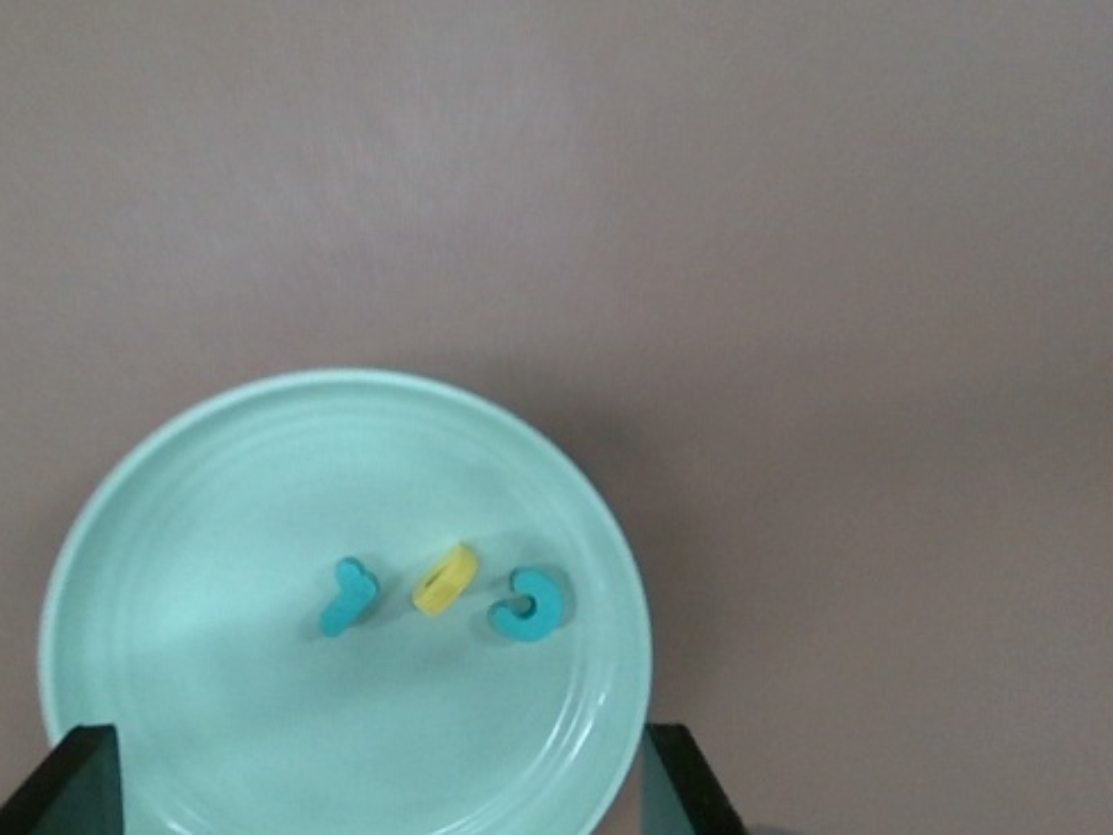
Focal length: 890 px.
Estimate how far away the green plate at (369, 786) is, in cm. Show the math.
Physical span ≈ 19.6 cm
Edges: (39, 657), (649, 657)
Span in the image = 649 - 39 = 610 px
Distance = focal length · physical span / span in the image = 890 · 19.6 / 610 = 28.6 cm
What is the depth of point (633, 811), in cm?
32.1
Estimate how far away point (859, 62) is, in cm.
29.8
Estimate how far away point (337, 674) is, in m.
0.303
